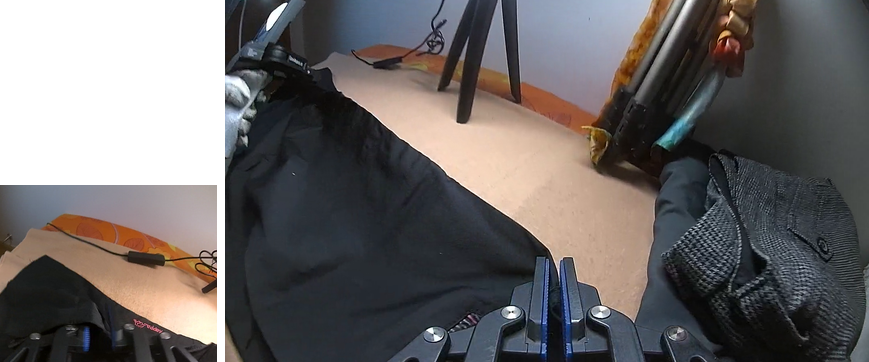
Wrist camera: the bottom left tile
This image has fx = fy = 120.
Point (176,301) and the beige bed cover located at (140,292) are 3in apart.
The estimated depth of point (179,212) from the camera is 8in.
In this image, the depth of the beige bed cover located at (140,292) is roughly 7in.
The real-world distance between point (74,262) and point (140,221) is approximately 8in.
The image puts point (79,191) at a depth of 10in.
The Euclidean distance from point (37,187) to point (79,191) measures 7in.
